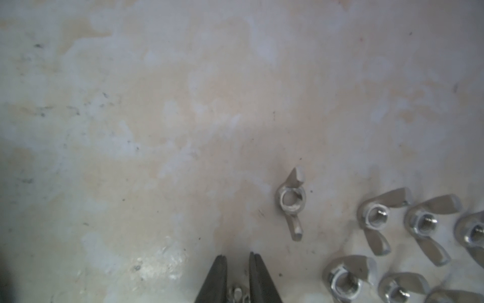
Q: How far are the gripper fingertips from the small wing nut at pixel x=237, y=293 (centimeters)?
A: 1.9 centimeters
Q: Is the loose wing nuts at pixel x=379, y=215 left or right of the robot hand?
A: Right
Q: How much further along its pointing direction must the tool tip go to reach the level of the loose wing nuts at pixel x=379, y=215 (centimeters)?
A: 0.9 centimeters
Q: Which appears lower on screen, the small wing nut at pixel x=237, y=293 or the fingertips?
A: The small wing nut at pixel x=237, y=293
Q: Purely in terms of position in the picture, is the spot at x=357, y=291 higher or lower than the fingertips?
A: Lower
